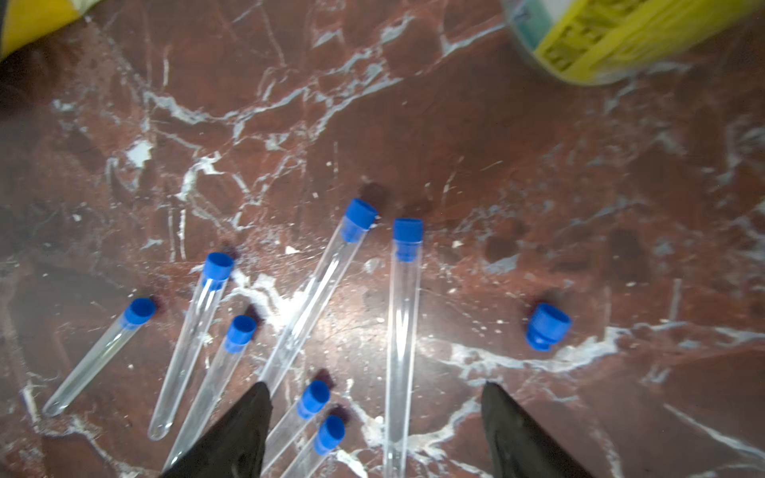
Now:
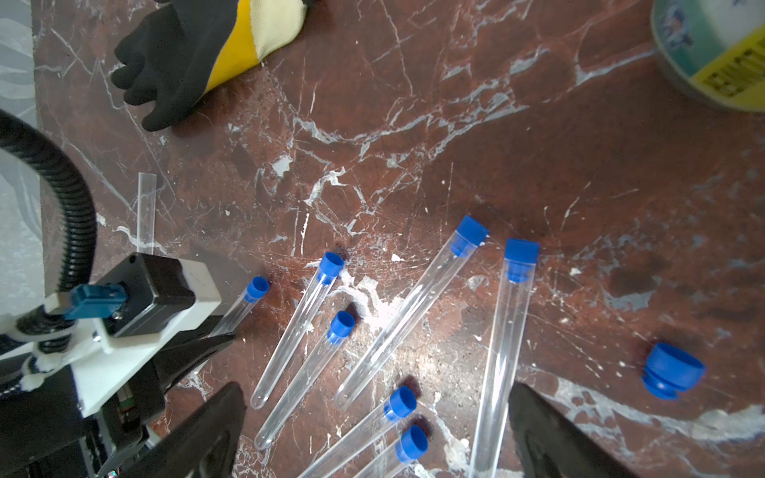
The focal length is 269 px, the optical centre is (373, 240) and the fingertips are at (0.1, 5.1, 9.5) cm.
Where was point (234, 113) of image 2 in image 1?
[60, 86]
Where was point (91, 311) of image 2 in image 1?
out of view
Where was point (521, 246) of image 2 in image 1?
[407, 226]
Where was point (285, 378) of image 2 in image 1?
[188, 398]
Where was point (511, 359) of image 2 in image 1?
[410, 334]
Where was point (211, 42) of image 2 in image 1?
out of view
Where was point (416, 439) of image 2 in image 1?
[333, 428]
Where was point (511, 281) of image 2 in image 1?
[402, 261]
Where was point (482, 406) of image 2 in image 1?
[389, 382]
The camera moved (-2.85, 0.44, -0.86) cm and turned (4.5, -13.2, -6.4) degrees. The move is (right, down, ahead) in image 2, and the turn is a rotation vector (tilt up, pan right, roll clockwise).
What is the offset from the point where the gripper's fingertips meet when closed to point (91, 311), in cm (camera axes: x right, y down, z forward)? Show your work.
Match in image 1: out of view, so can't triangulate
Depth by eye ≈ 12.2 cm
Right of the camera ≈ -12.8 cm
Down from the camera ≈ 3.0 cm
From the fingertips = (right, down, depth) - fingertips = (-12.8, 3.0, 12.2) - (0.1, 5.1, 9.5) = (-12.9, -2.1, 2.7) cm
Would the fingertips close on that exact spot? no
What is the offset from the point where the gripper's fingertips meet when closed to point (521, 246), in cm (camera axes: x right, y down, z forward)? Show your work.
Match in image 1: (407, 226)
Lens distortion: small
Without the rotation = (407, 226) rotated by (-4.5, 13.2, 6.4) degrees = (473, 255)
Shift in x = 473 - 521 = -48 px
Pixels from centre = 473 - 373 = 100 px
Depth = (focal length · move right - pixels from centre · move ahead) / shift = (269 · (-2.85) - 100 · (-0.86)) / (-48) = (-766.65 - (-86)) / (-48) = -680.65 / (-48) = 14.2 cm
Right of the camera = (x - centre x) · depth / focal length = (521 - 373) · 14.2 / 269 = 7.8 cm
Down from the camera = (y - centre y) · depth / focal length = (246 - 240) · 14.2 / 269 = 0.3 cm
From the fingertips = (right, down, depth) - fingertips = (7.8, 0.3, 14.2) - (0.1, 5.1, 9.5) = (7.7, -4.8, 4.7) cm
Would the fingertips close on that exact spot? no
